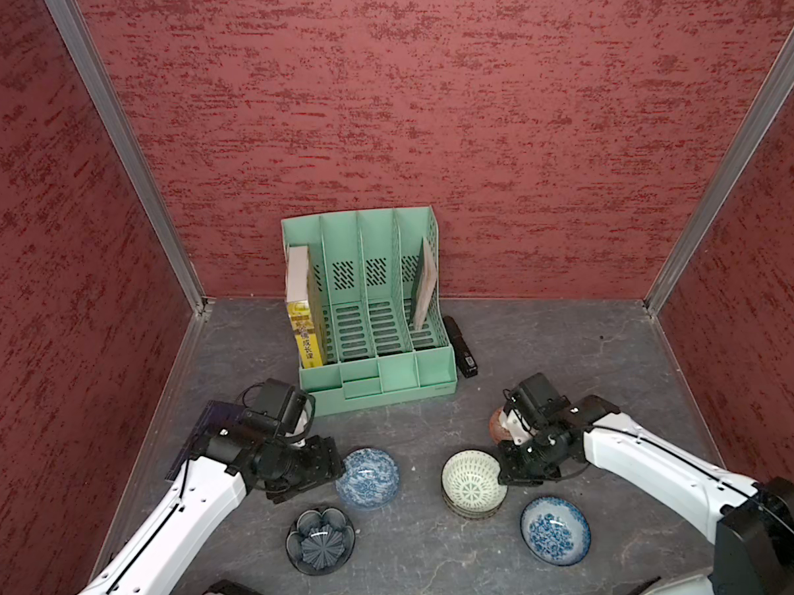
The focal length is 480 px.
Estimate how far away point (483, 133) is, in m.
0.921
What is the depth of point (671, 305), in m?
1.215
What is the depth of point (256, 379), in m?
1.078
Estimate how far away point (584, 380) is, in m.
1.087
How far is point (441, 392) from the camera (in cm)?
103.7
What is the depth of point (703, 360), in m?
1.079
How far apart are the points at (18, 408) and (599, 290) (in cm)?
123.6
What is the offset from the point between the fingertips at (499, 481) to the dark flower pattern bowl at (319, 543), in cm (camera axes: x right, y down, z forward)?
-31.9, 10.7, -1.1
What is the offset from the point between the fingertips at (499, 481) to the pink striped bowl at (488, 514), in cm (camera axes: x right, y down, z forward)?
-2.5, 4.8, -3.0
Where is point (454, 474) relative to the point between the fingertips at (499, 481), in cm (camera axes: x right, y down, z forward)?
-7.9, -0.6, 2.3
